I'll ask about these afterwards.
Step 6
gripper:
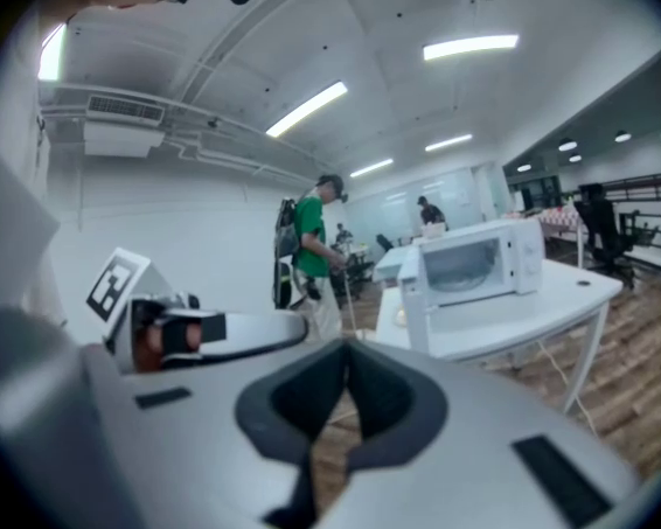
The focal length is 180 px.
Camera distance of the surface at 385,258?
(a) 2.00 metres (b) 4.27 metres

(a)

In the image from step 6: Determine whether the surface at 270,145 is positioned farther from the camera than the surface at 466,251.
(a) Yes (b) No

(a)

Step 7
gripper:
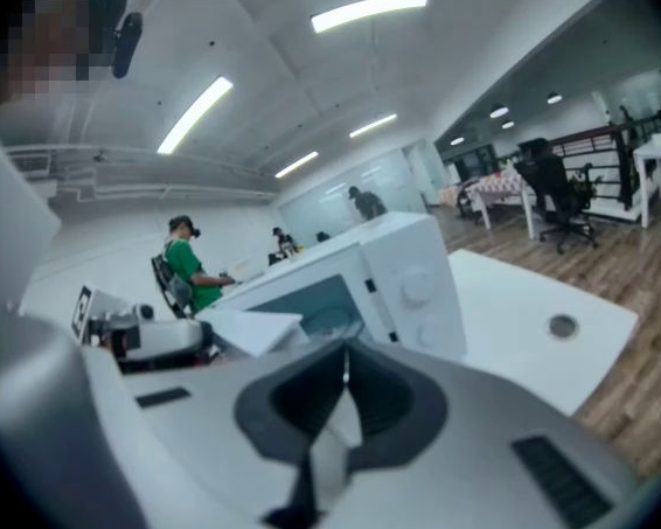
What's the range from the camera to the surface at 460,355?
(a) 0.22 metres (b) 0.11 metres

(a)

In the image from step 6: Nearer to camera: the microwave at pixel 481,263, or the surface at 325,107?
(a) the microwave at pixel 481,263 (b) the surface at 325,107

(a)

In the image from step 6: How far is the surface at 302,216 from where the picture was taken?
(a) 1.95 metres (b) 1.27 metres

(b)

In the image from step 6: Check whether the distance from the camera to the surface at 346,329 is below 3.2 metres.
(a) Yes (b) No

(a)

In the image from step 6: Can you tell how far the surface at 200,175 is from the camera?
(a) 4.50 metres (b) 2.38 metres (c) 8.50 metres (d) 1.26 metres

(b)

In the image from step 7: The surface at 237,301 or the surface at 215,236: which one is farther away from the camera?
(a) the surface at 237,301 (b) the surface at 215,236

(b)

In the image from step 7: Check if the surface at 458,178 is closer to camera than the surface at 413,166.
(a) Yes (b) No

(a)

